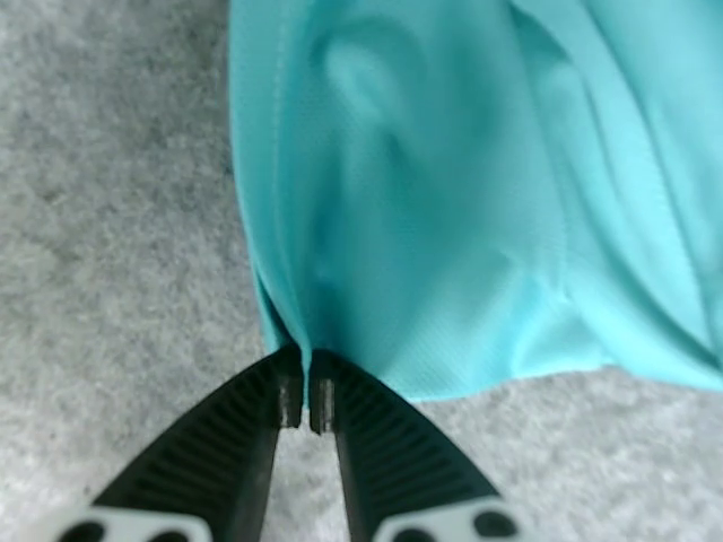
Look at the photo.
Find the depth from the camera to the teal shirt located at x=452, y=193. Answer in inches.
4.5 inches
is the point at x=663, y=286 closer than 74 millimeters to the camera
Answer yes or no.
No
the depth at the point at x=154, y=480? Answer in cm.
8.3 centimeters
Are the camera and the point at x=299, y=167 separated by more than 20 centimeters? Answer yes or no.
No
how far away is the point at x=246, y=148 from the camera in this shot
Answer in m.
0.109 meters
